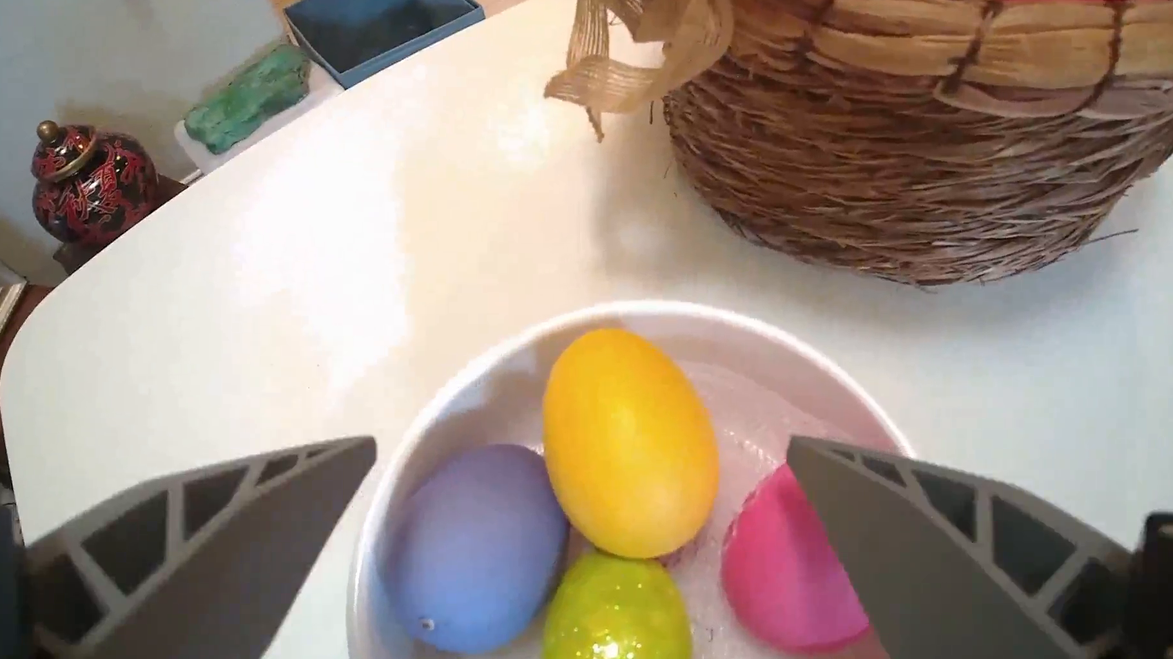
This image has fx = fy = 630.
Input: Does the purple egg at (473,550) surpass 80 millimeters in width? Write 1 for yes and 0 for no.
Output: 0
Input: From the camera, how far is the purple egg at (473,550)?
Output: 13.3 centimeters.
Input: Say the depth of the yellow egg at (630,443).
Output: 13.7 centimeters.
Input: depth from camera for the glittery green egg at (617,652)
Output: 12.6 centimeters.
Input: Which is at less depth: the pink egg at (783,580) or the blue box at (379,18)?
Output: The pink egg.
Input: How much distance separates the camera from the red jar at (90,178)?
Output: 90.7 centimeters.
